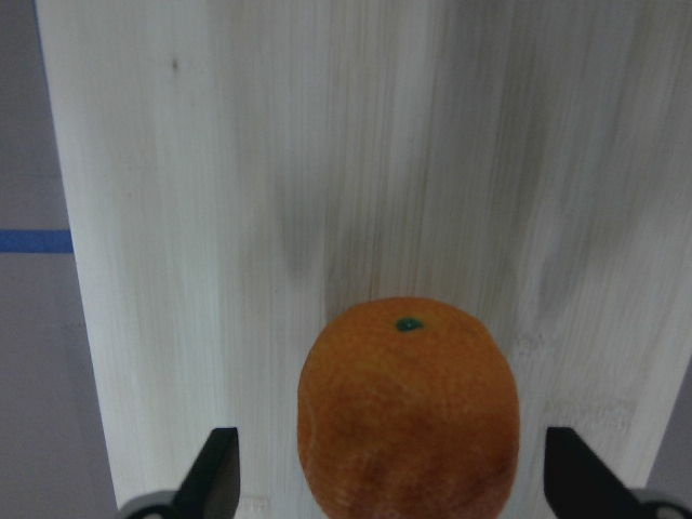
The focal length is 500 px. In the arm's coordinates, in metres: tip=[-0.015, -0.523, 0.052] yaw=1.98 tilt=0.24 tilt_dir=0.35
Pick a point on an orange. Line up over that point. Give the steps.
Orange: at (408, 411)
Going straight down, the gripper lands at: (387, 441)
Error right in the picture ≈ 0.004 m
Error up in the picture ≈ 0.027 m
Picture right, in the arm's axes = (cos(yaw), sin(yaw)) = (cos(1.98), sin(1.98)) = (-0.398, 0.917)
Picture up, in the arm's axes = (-sin(yaw), cos(yaw)) = (-0.917, -0.398)
Move = error right · picture right + error up · picture up = 0.004 · (-0.398, 0.917) + 0.027 · (-0.917, -0.398) = (-0.026, -0.007) m
New position = tip + move = (-0.015, -0.523) + (-0.026, -0.007) = (-0.041, -0.530) m
Distance to move = √((-0.026)² + (-0.007)²) = 0.027 m
Already lined up (within 0.02 m)? 0.027 ≥ 0.02, so no
